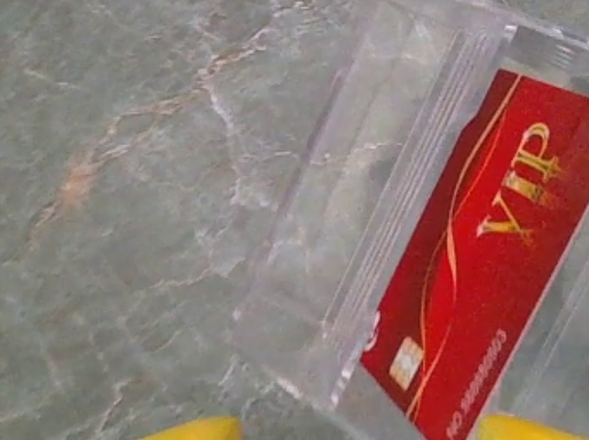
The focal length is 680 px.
Distance of point (x=588, y=57) from the lens?
7.0 inches

Distance of point (x=171, y=214) from the lens?
9.1 inches

Distance of point (x=182, y=306) from the lens?
9.2 inches

Distance of point (x=301, y=270) from the lens?
8.5 inches

Distance of point (x=177, y=145) from the lens?
9.0 inches

Distance of point (x=310, y=435) from the lens?
8.7 inches

Measure the straight-line distance from point (x=182, y=306) to point (x=177, y=145).
2.1 inches

